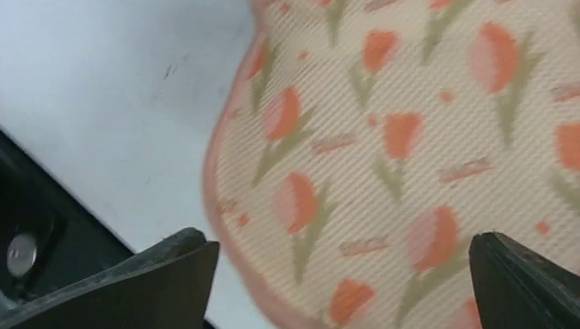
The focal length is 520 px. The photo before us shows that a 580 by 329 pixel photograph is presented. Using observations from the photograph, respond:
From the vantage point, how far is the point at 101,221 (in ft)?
1.173

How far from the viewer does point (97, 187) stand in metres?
0.365

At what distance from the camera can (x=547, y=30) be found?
7.99 inches

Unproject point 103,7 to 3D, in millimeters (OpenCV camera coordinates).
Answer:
(-134, -114, 395)

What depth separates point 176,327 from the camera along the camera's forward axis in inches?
4.74

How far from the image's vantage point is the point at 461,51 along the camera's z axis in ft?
0.724

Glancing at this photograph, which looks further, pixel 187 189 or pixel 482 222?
pixel 187 189

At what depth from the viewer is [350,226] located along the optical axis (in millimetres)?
232

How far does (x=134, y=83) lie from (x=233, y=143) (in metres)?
0.126

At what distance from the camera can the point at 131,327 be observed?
0.097m

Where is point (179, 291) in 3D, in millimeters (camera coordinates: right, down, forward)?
(-25, 30, 123)

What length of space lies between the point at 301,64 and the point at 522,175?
0.409 feet

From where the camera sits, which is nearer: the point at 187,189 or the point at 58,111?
the point at 187,189

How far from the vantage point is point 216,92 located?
0.326m

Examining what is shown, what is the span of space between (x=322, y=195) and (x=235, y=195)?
4.5 centimetres

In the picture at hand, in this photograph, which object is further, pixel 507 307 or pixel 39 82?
pixel 39 82

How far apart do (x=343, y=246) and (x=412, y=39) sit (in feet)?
0.327

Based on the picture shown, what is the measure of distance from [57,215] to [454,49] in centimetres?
28.9

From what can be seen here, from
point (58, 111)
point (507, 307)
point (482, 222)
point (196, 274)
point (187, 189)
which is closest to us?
point (507, 307)

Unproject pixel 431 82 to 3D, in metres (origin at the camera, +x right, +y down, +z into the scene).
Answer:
(0.064, -0.037, 0.227)

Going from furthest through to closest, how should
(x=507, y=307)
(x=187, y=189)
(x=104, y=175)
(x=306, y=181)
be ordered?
1. (x=104, y=175)
2. (x=187, y=189)
3. (x=306, y=181)
4. (x=507, y=307)

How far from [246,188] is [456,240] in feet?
0.349

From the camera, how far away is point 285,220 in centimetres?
24.5
